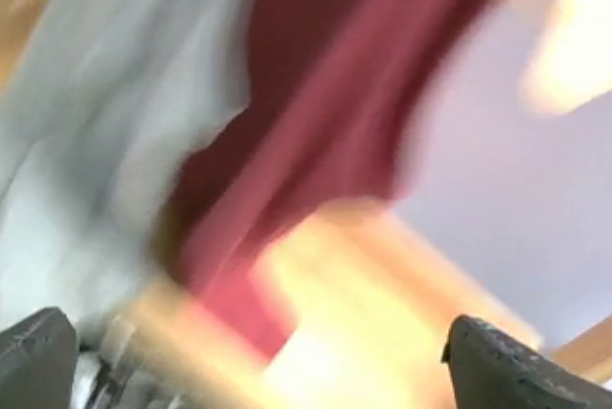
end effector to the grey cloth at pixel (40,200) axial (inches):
10
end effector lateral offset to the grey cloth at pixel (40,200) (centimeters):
left 16
